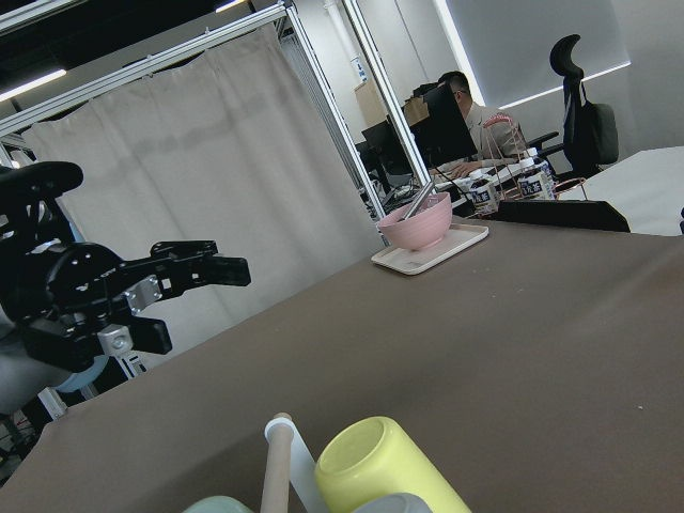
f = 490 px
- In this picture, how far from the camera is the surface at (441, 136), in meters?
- 2.250 m or so.
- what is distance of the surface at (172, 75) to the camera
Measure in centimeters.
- I'd say 190.4 cm.
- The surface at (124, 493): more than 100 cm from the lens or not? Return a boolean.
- false
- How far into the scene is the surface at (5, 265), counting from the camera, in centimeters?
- That's 35.5 cm.
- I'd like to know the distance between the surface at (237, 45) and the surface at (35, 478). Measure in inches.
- My estimate is 63.5 in.
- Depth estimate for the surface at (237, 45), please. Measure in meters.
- Maybe 1.947 m.
